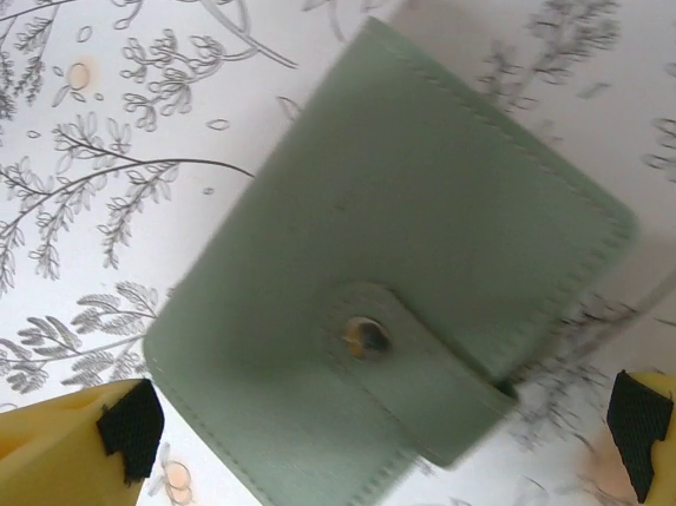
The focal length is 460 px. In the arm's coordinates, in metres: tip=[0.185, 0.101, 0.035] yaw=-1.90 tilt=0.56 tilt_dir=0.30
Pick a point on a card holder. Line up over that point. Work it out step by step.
Card holder: pixel (389, 317)
Spot straight below the gripper: (393, 390)
Gap right in the image ≈ -0.001 m
Gap up in the image ≈ 0.015 m
Image right, in the arm's axes = (cos(yaw), sin(yaw)) = (cos(-1.90), sin(-1.90)) = (-0.323, -0.946)
Image up, in the arm's axes = (-sin(yaw), cos(yaw)) = (0.946, -0.323)
Move = gap right × image right + gap up × image up = -0.001 × (-0.323, -0.946) + 0.015 × (0.946, -0.323) = (0.015, -0.004) m
Target = tip + move = (0.185, 0.101) + (0.015, -0.004) = (0.200, 0.097) m
Length of the move = √(0.015² + (-0.004)²) = 0.016 m
Lined up before the move (within 0.02 m)? 0.016 < 0.02, so yes
